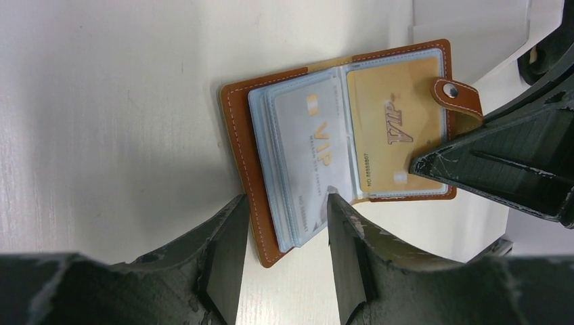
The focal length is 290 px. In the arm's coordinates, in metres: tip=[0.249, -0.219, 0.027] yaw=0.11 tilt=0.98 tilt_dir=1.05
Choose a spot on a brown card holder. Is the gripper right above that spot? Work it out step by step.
Brown card holder: at (463, 105)
Where the gripper would land: (275, 196)
Gap right in the image ≈ 0.096 m
Gap up in the image ≈ 0.048 m
Image right, in the arm's axes = (cos(yaw), sin(yaw)) = (cos(0.11), sin(0.11)) = (0.994, 0.110)
Image up, in the arm's axes = (-sin(yaw), cos(yaw)) = (-0.110, 0.994)
Move = gap right × image right + gap up × image up = 0.096 × (0.994, 0.110) + 0.048 × (-0.110, 0.994) = (0.090, 0.058) m
New position = tip + move = (0.249, -0.219) + (0.090, 0.058) = (0.339, -0.161) m
Length of the move = √(0.090² + 0.058²) = 0.107 m
Lined up (within 0.02 m)? 0.107 ≥ 0.02, so no
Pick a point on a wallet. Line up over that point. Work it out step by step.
Wallet: at (332, 121)
Where the gripper would land: (275, 196)
Gap right in the image ≈ 0.042 m
Gap up in the image ≈ 0.039 m
Image right, in the arm's axes = (cos(yaw), sin(yaw)) = (cos(0.11), sin(0.11)) = (0.994, 0.110)
Image up, in the arm's axes = (-sin(yaw), cos(yaw)) = (-0.110, 0.994)
Move = gap right × image right + gap up × image up = 0.042 × (0.994, 0.110) + 0.039 × (-0.110, 0.994) = (0.037, 0.043) m
New position = tip + move = (0.249, -0.219) + (0.037, 0.043) = (0.286, -0.176) m
Length of the move = √(0.037² + 0.043²) = 0.057 m
Lined up before moving (within 0.02 m)? 0.057 ≥ 0.02, so no
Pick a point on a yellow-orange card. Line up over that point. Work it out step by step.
Yellow-orange card: at (397, 115)
Where the gripper would land: (275, 196)
Gap right in the image ≈ 0.079 m
Gap up in the image ≈ 0.043 m
Image right, in the arm's axes = (cos(yaw), sin(yaw)) = (cos(0.11), sin(0.11)) = (0.994, 0.110)
Image up, in the arm's axes = (-sin(yaw), cos(yaw)) = (-0.110, 0.994)
Move = gap right × image right + gap up × image up = 0.079 × (0.994, 0.110) + 0.043 × (-0.110, 0.994) = (0.074, 0.051) m
New position = tip + move = (0.249, -0.219) + (0.074, 0.051) = (0.323, -0.168) m
Length of the move = √(0.074² + 0.051²) = 0.090 m
Lined up before moving (within 0.02 m)? 0.090 ≥ 0.02, so no
